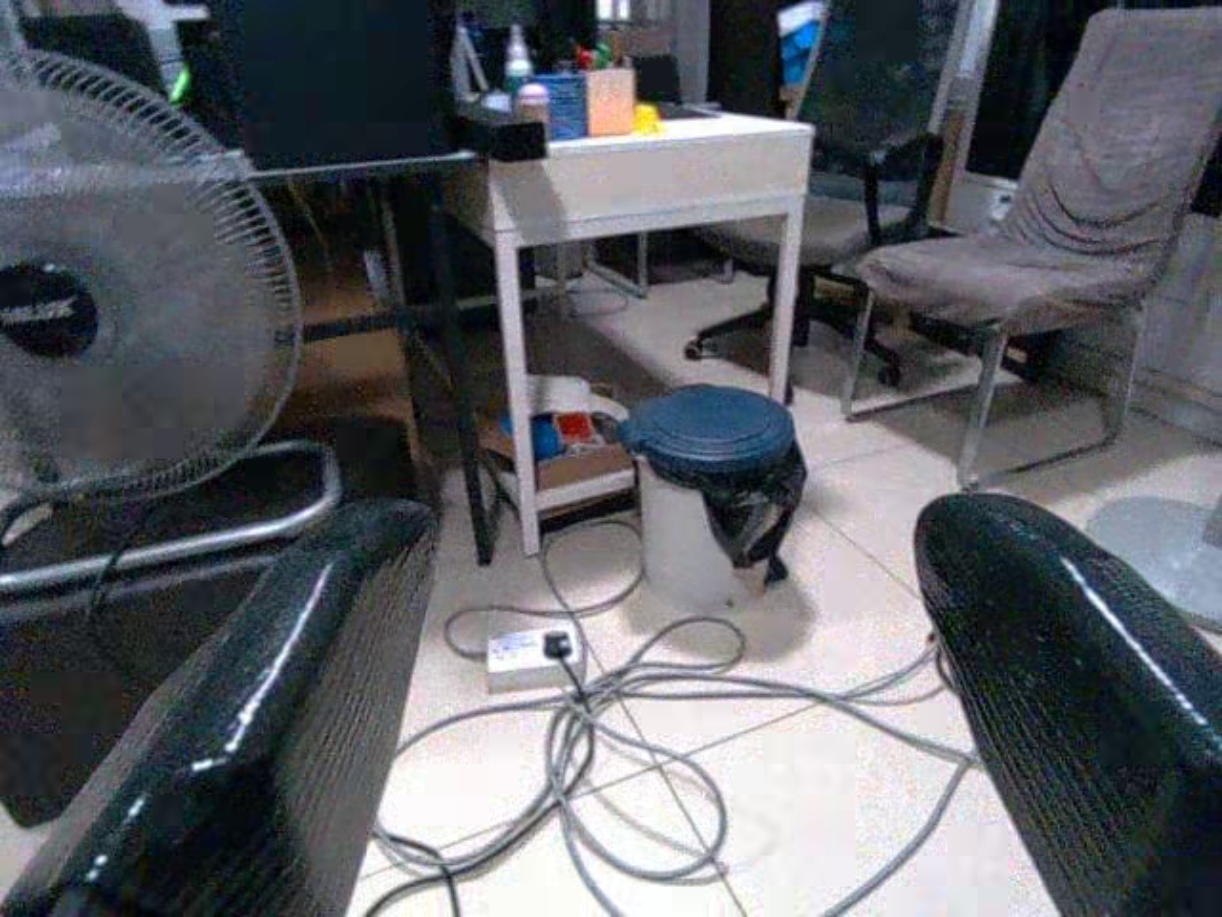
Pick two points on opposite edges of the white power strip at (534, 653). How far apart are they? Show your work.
True size ≈ 8.5 cm
Edge pixels: (533, 631), (538, 688)
Size in pixels = √((538 - 533)² + (688 - 631)²) = 57 px
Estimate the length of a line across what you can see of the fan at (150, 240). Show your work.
True size ≈ 45.5 cm
Edge pixels: (150, 92), (150, 497)
Size in pixels = 497 - 92 = 405 px
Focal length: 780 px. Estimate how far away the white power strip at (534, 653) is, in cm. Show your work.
Depth = focal length · true size / size in pixels = 780 · 8.5 / 57 = 116.3 cm
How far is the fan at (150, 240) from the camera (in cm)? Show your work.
Depth = focal length · true size / size in pixels = 780 · 45.5 / 405 = 87.6 cm
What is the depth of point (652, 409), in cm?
126.1
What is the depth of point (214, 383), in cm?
87.9
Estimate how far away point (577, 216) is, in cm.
117.7
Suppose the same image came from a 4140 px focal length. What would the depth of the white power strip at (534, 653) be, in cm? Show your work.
Depth = focal length · true size / size in pixels = 4140 · 8.5 / 57 = 617.4 cm
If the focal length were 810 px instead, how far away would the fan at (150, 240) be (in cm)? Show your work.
Depth = focal length · true size / size in pixels = 810 · 45.5 / 405 = 91.0 cm
